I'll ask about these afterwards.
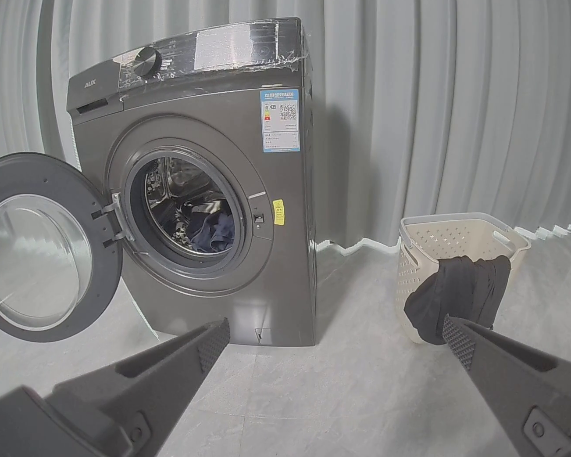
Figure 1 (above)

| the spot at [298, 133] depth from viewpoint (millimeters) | 381 |
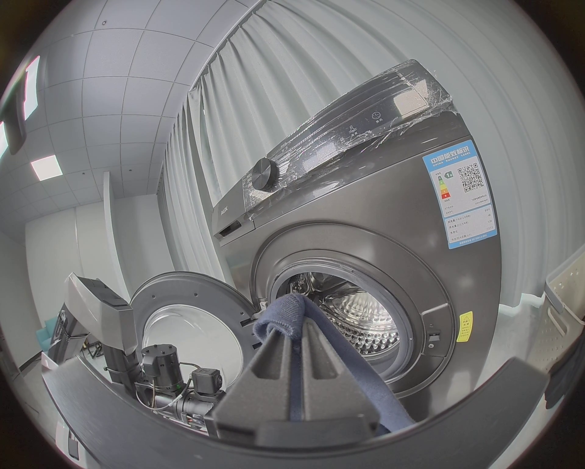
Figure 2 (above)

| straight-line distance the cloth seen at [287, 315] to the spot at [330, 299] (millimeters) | 612 |
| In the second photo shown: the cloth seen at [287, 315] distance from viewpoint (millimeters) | 77 |
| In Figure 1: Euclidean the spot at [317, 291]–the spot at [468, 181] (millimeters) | 905 |
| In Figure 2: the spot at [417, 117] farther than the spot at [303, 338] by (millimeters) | 53 |
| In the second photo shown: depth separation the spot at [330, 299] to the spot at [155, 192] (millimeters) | 2629 |
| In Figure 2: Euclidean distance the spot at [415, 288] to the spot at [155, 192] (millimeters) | 5001 |
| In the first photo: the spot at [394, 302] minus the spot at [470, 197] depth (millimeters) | -168 |
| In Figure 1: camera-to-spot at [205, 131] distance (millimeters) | 410 |
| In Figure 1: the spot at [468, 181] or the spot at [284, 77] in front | spot at [284, 77] |
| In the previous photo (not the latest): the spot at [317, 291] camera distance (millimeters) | 917 |
